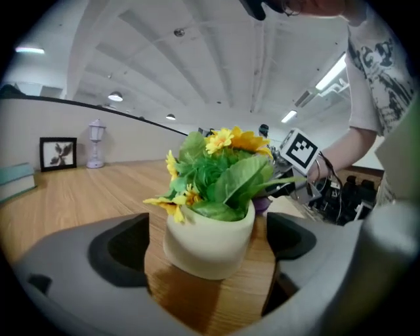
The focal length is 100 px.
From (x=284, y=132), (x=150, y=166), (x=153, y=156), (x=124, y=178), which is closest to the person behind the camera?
(x=124, y=178)

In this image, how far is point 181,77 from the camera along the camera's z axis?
3017mm

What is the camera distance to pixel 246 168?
0.304 feet

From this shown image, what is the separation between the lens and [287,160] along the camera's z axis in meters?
0.171

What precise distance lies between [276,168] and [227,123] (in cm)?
571.2

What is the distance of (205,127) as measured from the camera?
5662 mm

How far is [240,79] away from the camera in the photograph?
8.877 ft

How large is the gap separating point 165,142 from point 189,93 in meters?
5.029

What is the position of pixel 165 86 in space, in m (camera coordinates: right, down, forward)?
(-2.058, -3.695, 3.569)

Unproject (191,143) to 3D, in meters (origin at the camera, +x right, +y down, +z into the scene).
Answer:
(-0.021, -0.026, 0.110)

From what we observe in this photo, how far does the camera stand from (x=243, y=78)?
8.657ft

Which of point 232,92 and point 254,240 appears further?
point 232,92

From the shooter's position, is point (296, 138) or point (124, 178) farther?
point (124, 178)

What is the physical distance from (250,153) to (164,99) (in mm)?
6278

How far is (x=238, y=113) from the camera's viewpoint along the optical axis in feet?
16.195

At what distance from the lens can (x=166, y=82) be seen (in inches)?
129.58

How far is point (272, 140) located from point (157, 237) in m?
5.859
